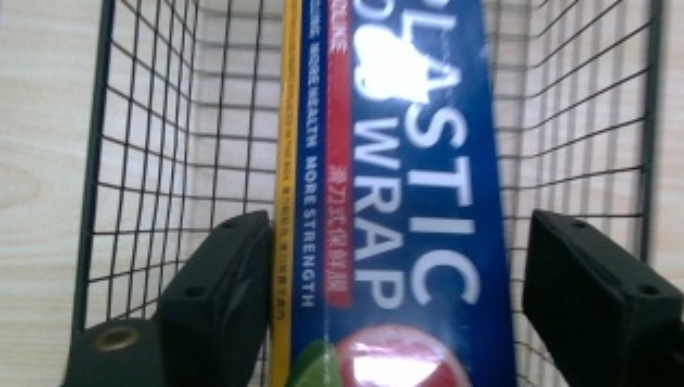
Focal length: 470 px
What's the camera's distance to the box at x=391, y=227, in centimetres? 7.7
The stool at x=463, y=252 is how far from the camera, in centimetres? Stool not found.
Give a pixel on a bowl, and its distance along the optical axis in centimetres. Not found.
